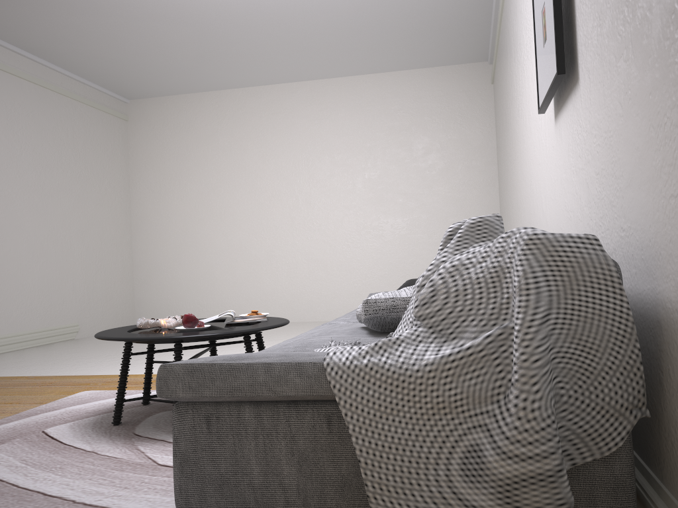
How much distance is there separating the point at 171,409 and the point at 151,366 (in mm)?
266

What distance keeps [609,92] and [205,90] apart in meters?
7.26

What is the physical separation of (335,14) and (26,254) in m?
4.12

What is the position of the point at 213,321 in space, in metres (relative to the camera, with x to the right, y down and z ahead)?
(-0.83, 0.37, 3.26)

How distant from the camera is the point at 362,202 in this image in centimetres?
768

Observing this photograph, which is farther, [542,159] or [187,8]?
[187,8]

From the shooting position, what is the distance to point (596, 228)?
187 centimetres

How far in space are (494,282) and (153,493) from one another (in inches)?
51.6

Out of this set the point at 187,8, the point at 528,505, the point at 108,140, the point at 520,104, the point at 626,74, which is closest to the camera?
the point at 528,505

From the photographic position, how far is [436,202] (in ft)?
24.6

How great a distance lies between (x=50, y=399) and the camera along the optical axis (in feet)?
11.4

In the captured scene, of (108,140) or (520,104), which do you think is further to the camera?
(108,140)

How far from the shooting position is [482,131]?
7416 millimetres

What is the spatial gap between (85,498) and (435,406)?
1277 mm

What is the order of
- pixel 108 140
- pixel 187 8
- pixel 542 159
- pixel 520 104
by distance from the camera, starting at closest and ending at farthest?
pixel 542 159
pixel 520 104
pixel 187 8
pixel 108 140

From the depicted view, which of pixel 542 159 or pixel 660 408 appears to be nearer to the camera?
pixel 660 408

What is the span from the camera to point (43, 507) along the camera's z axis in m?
1.81

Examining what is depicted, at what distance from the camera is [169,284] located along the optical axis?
8167 mm

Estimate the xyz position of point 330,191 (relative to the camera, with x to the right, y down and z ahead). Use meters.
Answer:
(-0.43, -0.84, 7.77)

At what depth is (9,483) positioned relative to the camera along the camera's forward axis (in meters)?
2.04

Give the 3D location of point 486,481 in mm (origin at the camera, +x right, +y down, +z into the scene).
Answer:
(247, 453, 1169)

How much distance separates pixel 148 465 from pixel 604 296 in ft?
5.67

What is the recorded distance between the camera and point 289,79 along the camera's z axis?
25.3 ft
